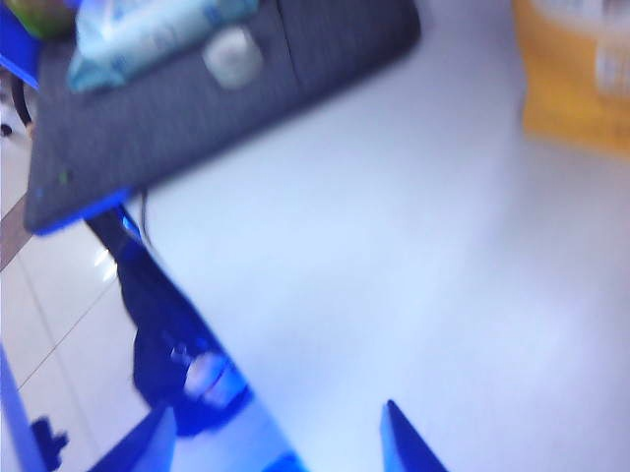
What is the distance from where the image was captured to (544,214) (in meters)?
0.26

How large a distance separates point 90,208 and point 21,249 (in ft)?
6.46

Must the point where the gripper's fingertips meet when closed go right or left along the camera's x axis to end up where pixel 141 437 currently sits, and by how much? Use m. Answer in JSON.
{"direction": "left", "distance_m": 0.024}

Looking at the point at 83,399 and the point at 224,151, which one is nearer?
the point at 224,151

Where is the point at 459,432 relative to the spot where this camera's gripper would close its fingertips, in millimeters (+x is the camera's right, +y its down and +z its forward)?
(80, 64, 135)

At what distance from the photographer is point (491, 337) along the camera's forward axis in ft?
0.79

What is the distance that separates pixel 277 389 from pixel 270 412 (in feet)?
0.05

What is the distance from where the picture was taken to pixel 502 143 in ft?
0.94

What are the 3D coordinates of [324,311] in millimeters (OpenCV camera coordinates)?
(2, 50, 293)

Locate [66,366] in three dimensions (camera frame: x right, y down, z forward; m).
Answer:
(-0.891, 0.462, 1.577)

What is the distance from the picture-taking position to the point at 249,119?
1.213 feet

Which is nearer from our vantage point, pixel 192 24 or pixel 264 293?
pixel 264 293

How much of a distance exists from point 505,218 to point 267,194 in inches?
7.06

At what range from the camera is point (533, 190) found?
26.4cm

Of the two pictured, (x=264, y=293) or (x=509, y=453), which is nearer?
(x=509, y=453)

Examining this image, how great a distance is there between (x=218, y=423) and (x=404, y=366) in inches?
44.28

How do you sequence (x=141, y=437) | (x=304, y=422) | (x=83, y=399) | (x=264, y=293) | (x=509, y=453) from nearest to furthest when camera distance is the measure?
(x=141, y=437) < (x=509, y=453) < (x=304, y=422) < (x=264, y=293) < (x=83, y=399)

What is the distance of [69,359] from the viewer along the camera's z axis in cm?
158.7

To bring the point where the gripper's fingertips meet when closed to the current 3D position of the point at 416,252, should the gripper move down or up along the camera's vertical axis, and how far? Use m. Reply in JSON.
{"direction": "up", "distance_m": 0.026}

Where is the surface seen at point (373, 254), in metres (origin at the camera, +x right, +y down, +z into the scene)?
(0.035, 0.013, 0.294)

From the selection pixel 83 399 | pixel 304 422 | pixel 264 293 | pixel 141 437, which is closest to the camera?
pixel 141 437

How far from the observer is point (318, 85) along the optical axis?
352 millimetres

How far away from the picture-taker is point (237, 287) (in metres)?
0.33

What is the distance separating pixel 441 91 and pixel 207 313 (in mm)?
236

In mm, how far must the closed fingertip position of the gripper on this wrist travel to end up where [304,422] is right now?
188

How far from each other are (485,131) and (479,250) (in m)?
0.08

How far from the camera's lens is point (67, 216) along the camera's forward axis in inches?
16.65
